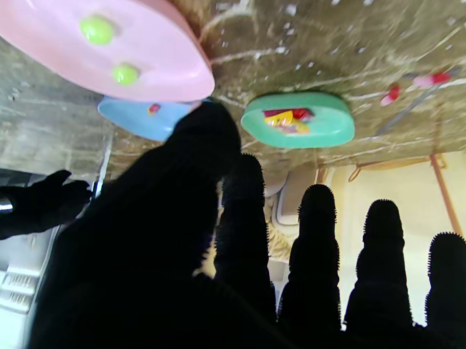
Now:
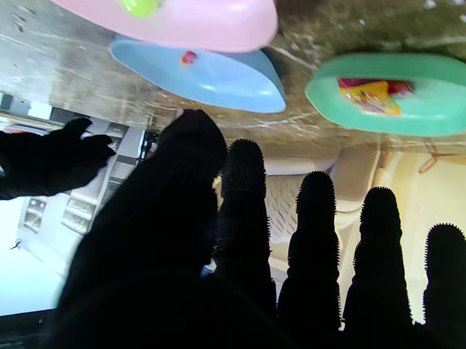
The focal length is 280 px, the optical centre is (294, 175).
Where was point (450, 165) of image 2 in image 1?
[370, 171]
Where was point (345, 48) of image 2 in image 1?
[261, 93]
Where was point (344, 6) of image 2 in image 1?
[254, 70]
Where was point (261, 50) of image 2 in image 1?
[207, 98]
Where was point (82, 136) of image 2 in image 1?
[63, 184]
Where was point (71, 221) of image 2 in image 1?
[9, 300]
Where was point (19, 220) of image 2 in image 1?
out of view
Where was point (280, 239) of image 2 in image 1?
hidden
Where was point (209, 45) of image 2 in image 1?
[173, 98]
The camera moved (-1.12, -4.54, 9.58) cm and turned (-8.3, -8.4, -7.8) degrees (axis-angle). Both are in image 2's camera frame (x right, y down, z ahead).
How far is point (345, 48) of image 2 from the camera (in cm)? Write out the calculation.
Match in image 1: (261, 93)
Lens distortion: small
Corrected for the turn = (261, 93) rotated by (8.3, 8.4, 7.8) degrees = (316, 46)
Disparity in x = 316 − 345 = -29 px
Pixels from centre = 316 − 294 = 22 px
Depth = (focal length × move right − pixels from centre × move ahead) ÷ disparity = (280 × (-1.12) − 22 × 9.58) ÷ (-29) = (-313.6 − 210.76) ÷ (-29) = -524.36 ÷ (-29) = 18.1 cm
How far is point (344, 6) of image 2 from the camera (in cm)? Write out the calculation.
Match in image 1: (254, 70)
Lens distortion: small
Corrected for the turn = (254, 70) rotated by (8.3, 8.4, 7.8) degrees = (312, 20)
Disparity in x = 312 − 344 = -32 px
Pixels from centre = 312 − 294 = 18 px
Depth = (focal length × move right − pixels from centre × move ahead) ÷ disparity = (280 × (-1.12) − 18 × 9.58) ÷ (-32) = (-313.6 − 172.44) ÷ (-32) = -486.04 ÷ (-32) = 15.2 cm
